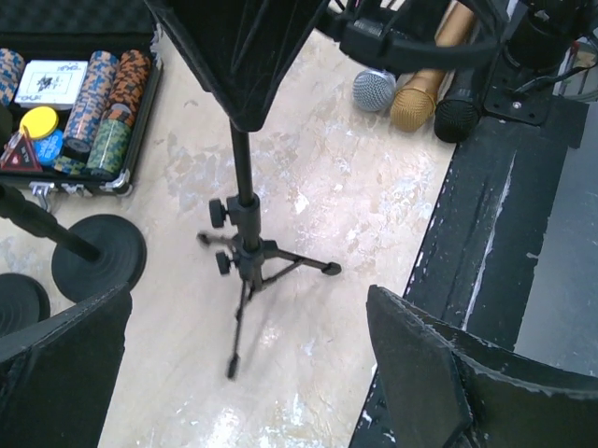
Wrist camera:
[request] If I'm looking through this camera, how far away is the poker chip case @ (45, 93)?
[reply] The range from the camera to the poker chip case @ (45, 93) is 20 in.
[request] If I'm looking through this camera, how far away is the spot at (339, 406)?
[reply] The range from the camera to the spot at (339, 406) is 15 in.
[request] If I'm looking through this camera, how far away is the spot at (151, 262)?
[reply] The range from the camera to the spot at (151, 262) is 18 in.
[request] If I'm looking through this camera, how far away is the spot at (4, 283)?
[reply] The range from the camera to the spot at (4, 283) is 17 in.
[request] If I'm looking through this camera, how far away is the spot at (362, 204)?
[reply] The range from the camera to the spot at (362, 204) is 18 in.
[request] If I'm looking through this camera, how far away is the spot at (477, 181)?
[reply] The range from the camera to the spot at (477, 181) is 18 in.
